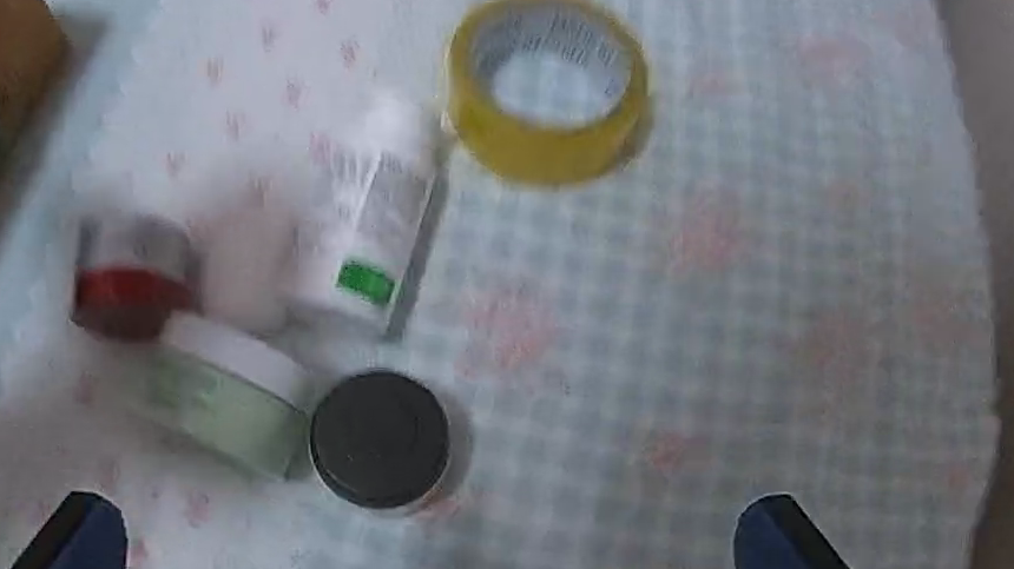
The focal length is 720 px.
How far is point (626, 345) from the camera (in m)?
0.322
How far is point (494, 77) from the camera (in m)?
0.369
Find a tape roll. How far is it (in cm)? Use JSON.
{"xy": [548, 88], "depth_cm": 36.8}
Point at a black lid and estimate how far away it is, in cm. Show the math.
Location: (380, 438)
Endpoints: (307, 440), (450, 440)
Size in pixels = 450 - 307 = 143 px
Real size ~ 5.7 cm
Depth = focal length * real size / size in pixels = 720 * 5.7 / 143 = 28.7 cm
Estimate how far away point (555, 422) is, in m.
0.311
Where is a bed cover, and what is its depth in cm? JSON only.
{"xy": [719, 318], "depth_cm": 32.7}
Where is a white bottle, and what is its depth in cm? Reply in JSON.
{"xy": [383, 212], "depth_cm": 31.6}
